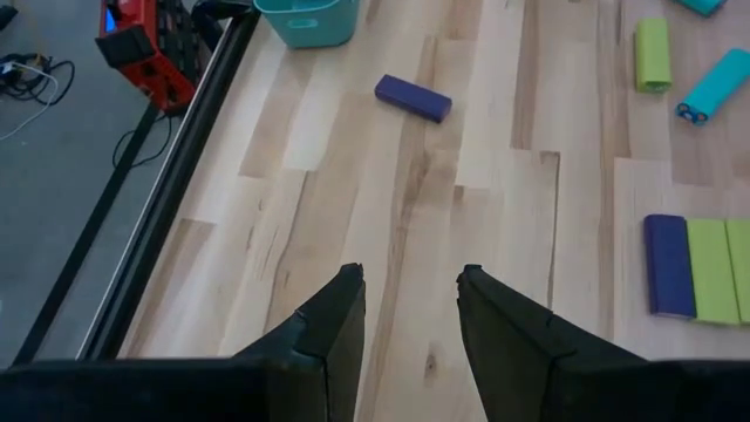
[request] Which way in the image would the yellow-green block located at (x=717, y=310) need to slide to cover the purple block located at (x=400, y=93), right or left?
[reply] Left
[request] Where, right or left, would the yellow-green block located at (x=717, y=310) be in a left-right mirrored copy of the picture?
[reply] Left
